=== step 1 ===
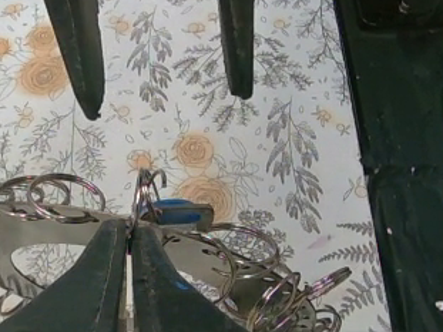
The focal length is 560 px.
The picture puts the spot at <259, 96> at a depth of 42.9 cm.
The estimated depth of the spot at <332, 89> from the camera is 43.2 cm.
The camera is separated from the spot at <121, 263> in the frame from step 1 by 11.2 cm.
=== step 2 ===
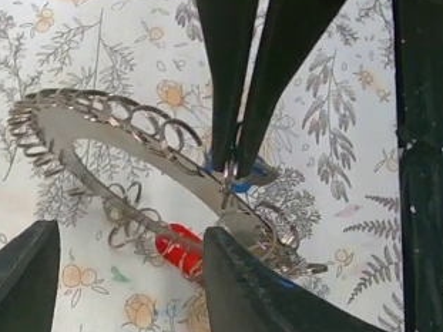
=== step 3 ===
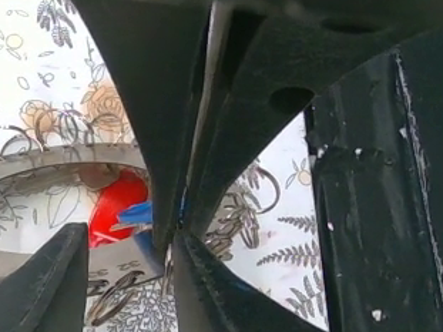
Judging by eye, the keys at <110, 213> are 27.3 cm from the camera.
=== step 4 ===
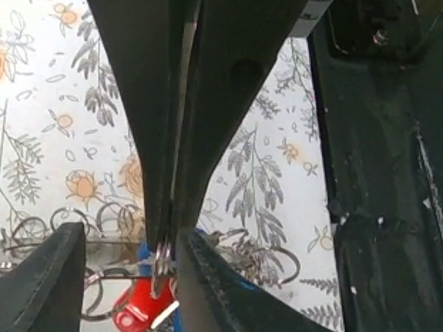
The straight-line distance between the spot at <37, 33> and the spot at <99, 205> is 14.0 cm.
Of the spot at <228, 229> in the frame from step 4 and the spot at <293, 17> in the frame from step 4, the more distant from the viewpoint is the spot at <228, 229> in the frame from step 4.
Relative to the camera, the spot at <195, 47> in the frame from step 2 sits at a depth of 38.3 cm.
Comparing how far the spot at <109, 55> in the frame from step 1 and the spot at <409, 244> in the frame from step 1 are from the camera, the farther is the spot at <109, 55> in the frame from step 1.
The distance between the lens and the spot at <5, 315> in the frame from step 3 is 8.1 cm.
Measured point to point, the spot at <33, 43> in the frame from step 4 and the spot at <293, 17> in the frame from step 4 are 29.9 cm apart.
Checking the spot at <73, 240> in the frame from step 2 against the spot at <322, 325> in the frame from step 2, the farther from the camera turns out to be the spot at <73, 240> in the frame from step 2.
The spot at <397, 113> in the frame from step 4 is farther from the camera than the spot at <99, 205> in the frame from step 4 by 8.2 cm.
